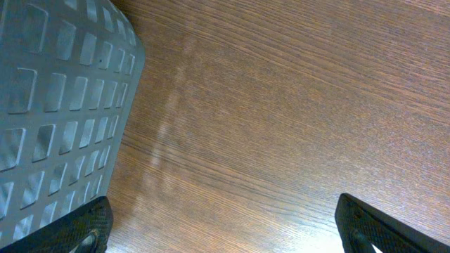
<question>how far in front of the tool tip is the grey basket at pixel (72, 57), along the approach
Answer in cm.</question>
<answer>Around 9 cm</answer>
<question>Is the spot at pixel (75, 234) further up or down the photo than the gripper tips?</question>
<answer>Down</answer>
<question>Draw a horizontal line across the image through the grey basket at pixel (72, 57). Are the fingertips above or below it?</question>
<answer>Below</answer>
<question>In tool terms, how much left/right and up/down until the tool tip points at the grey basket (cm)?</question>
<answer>Left: 11 cm / up: 5 cm</answer>
